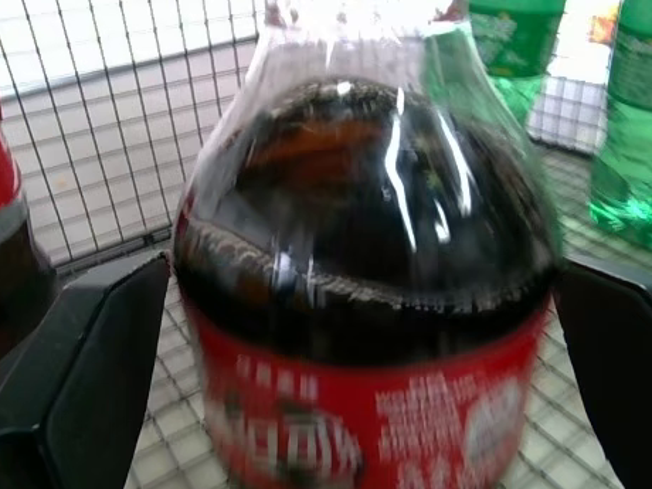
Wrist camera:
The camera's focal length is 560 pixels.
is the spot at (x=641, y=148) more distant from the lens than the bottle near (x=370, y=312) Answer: yes
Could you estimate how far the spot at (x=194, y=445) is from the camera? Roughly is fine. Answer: approximately 0.18m
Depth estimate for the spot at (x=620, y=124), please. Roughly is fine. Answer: approximately 0.25m
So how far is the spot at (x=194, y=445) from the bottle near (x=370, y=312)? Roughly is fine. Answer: approximately 0.13m
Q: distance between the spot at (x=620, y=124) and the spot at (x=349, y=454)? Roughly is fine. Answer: approximately 0.23m
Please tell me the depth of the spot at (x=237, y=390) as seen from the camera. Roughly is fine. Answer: approximately 0.08m
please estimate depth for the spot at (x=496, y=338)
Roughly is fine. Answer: approximately 0.08m
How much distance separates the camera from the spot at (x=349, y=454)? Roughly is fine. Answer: approximately 0.08m
